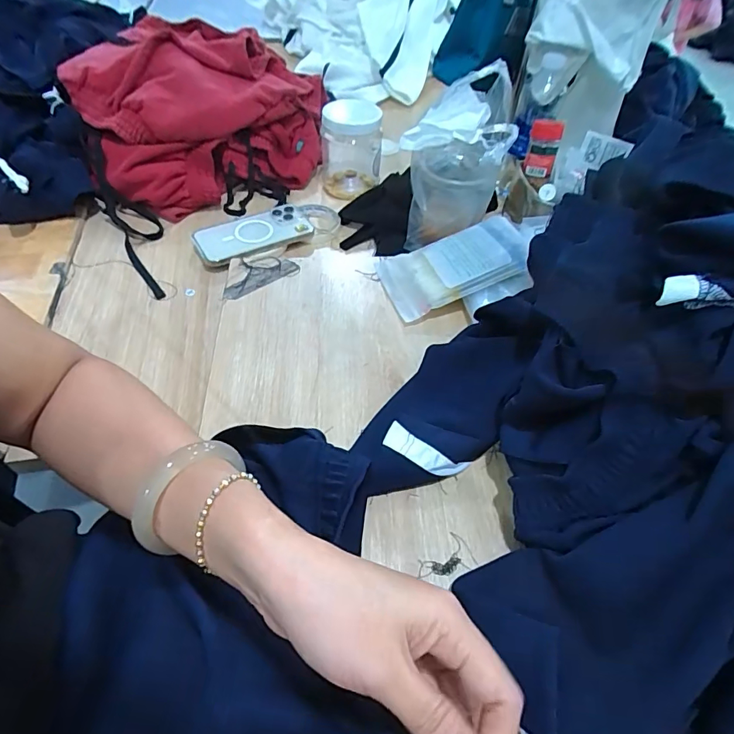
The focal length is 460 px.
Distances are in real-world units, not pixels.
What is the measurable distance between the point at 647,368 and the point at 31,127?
85.5 centimetres

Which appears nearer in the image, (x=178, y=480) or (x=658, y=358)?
(x=178, y=480)

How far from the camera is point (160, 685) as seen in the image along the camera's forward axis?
28.8 cm

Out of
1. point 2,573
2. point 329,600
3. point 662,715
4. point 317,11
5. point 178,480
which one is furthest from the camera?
point 317,11

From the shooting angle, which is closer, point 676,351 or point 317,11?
point 676,351

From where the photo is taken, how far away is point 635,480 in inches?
12.52

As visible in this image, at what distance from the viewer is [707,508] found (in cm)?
28.3

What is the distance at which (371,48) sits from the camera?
104.1 cm

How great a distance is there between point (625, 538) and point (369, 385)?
0.254 meters

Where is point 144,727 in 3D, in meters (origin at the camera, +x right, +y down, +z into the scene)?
(-0.133, 0.216, 0.274)

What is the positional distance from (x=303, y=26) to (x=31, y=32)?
575 millimetres

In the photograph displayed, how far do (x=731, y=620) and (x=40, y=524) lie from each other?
499mm

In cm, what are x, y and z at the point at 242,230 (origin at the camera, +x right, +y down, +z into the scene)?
(-17.9, -19.5, 65.6)

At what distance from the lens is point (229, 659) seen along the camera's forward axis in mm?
294

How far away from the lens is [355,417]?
442 millimetres

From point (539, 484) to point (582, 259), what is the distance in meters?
0.180

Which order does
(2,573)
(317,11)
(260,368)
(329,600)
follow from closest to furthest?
(329,600), (2,573), (260,368), (317,11)

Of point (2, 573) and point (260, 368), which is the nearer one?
point (2, 573)

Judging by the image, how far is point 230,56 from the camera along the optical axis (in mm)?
702

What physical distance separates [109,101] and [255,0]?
109.7cm

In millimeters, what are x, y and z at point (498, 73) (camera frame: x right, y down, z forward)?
(144, -321, 500)

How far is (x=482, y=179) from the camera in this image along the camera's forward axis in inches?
21.51

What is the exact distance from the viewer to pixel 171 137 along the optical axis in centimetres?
67.0
